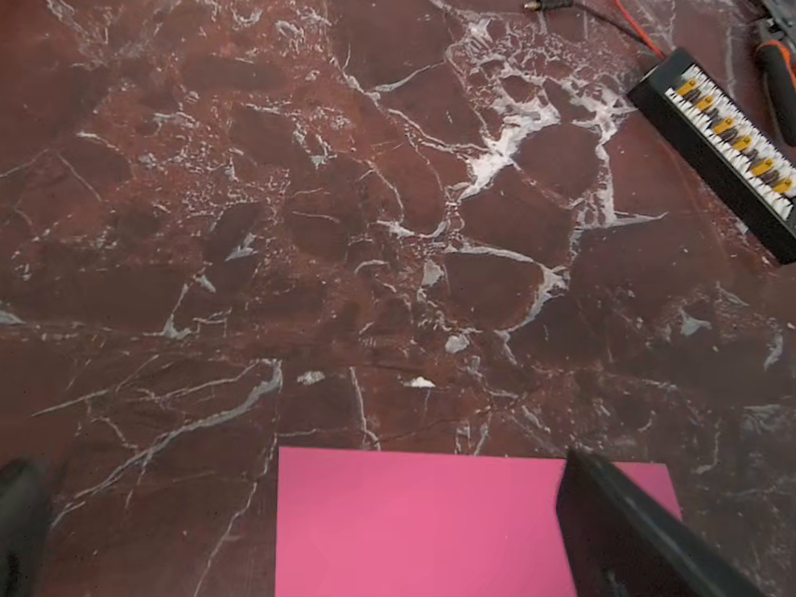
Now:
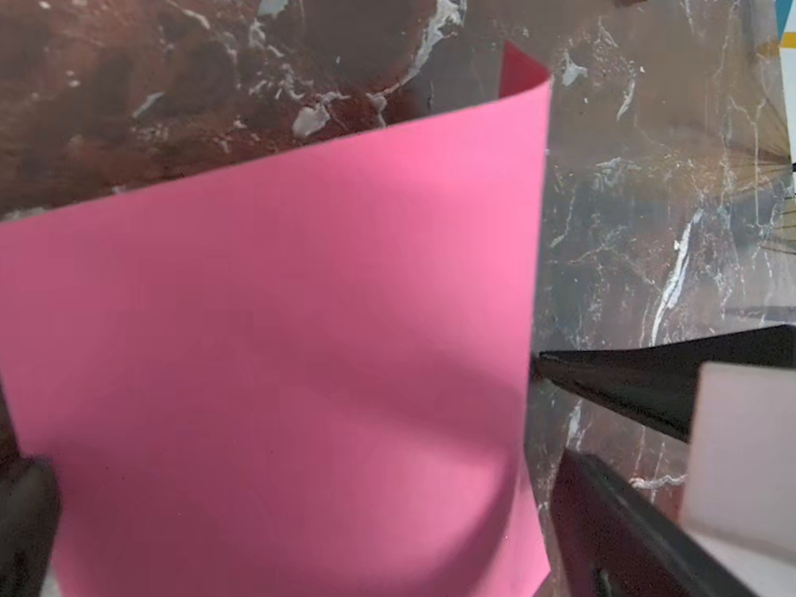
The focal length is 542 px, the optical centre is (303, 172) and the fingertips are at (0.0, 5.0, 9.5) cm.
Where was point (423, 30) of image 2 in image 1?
[535, 293]
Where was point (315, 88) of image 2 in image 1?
[458, 325]
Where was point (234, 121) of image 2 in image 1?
[410, 340]
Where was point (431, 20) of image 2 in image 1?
[540, 286]
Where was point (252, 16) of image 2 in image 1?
[418, 285]
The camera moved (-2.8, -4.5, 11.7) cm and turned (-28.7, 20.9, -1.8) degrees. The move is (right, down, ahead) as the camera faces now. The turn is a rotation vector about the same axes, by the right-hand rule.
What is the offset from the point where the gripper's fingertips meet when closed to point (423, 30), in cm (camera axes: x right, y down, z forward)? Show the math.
In image 1: (535, 293)
Lens distortion: small
With the camera's turn undone = (535, 293) rotated by (28.7, -20.9, 1.8) degrees = (323, 18)
Shift in x = 323 - 423 = -100 px
Pixels from centre = 323 - 303 = 20 px
Depth = (focal length * move right - pixels from centre * move ahead) / shift = (542 * (-2.8) - 20 * 11.7) / (-100) = (-1517.6 - 234) / (-100) = -1751.6 / (-100) = 17.5 cm
Right of the camera ≈ 3.9 cm
Down from the camera ≈ -4.3 cm
Offset = (right, down, depth) - fingertips = (3.9, -4.3, 17.5) - (0.0, 5.0, 9.5) = (3.9, -9.3, 8.0) cm
Between the fingers? no
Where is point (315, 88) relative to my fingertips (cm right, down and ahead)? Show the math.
In image 1: (458, 325)
Lens distortion: small
With the camera's turn undone = (458, 325) rotated by (28.7, -20.9, 1.8) degrees = (251, 45)
Shift in x = 251 - 315 = -64 px
Pixels from centre = 251 - 303 = -52 px
Depth = (focal length * move right - pixels from centre * move ahead) / shift = (542 * (-2.8) - (-52) * 11.7) / (-64) = (-1517.6 - (-608.4)) / (-64) = -909.2 / (-64) = 14.2 cm
Right of the camera ≈ 0.3 cm
Down from the camera ≈ -2.0 cm
Offset = (right, down, depth) - fingertips = (0.3, -2.0, 14.2) - (0.0, 5.0, 9.5) = (0.3, -7.0, 4.7) cm
Between the fingers? no
